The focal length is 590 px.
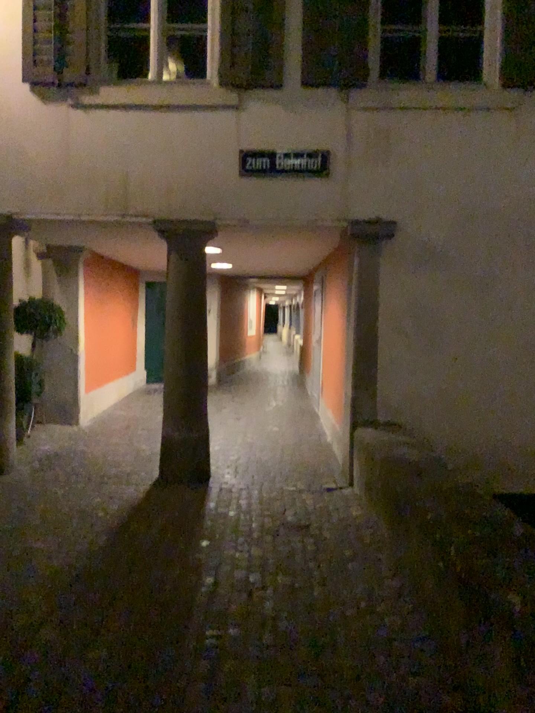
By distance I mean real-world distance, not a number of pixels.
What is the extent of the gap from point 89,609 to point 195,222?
10.1ft

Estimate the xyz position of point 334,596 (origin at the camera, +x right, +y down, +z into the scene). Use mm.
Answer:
(374, 1360, 3234)

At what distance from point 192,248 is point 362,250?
1428 mm

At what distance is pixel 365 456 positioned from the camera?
4.67 meters

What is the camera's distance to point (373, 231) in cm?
491

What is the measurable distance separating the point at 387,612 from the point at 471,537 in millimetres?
755

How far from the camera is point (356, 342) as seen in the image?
498cm

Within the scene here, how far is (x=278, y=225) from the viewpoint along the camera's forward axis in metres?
4.99

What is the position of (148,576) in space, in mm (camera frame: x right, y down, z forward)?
(-679, 1304, 3365)

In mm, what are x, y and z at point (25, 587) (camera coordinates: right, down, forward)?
(-1292, 1280, 3150)

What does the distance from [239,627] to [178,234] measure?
3.16 meters

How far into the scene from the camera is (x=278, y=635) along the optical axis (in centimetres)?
282

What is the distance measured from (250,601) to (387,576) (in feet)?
2.75

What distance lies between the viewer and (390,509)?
3520 millimetres

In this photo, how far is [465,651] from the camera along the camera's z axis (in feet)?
8.02

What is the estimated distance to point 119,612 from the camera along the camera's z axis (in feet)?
9.71

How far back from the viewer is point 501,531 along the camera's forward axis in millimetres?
2555
